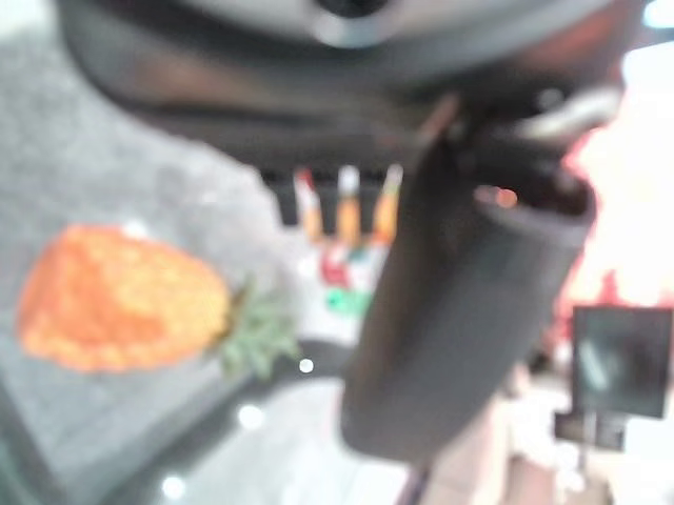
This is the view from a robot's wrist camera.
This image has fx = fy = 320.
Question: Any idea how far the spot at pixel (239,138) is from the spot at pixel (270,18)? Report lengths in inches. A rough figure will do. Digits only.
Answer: 1

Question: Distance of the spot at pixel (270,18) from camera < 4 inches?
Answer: Yes.

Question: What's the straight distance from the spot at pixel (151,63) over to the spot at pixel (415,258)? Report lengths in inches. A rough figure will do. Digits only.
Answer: 2

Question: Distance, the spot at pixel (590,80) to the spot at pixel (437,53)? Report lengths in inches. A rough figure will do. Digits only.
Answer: 1

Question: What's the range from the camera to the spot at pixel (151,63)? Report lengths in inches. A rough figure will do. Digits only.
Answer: 2

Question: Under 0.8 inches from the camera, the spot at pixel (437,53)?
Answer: No.

